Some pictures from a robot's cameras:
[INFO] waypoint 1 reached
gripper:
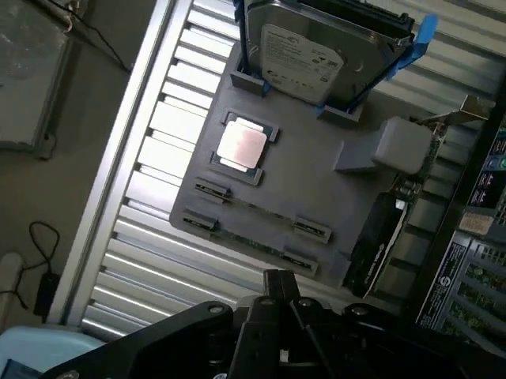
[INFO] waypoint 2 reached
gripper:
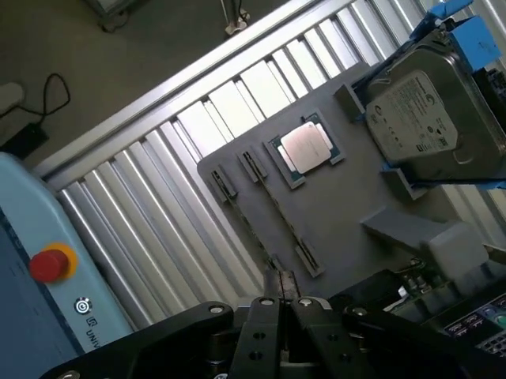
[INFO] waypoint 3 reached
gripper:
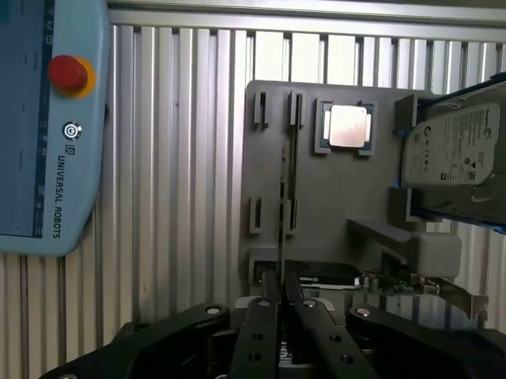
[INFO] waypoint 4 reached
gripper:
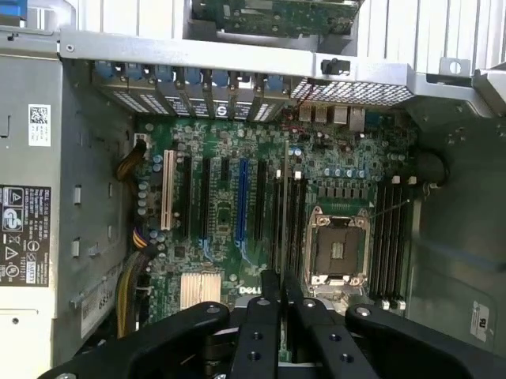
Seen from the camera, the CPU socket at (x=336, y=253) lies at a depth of 14.5 inches.
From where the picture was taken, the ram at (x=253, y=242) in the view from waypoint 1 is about 13.0 inches away.
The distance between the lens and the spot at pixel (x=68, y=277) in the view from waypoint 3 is 13.1 inches.
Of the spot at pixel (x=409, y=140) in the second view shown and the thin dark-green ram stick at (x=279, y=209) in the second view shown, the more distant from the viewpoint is the thin dark-green ram stick at (x=279, y=209) in the second view shown.
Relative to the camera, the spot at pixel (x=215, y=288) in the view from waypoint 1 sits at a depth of 13.4 inches.
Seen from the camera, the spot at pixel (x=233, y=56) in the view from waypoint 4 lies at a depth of 7.8 inches.
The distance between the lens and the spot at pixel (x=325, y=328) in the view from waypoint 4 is 3.4 inches.
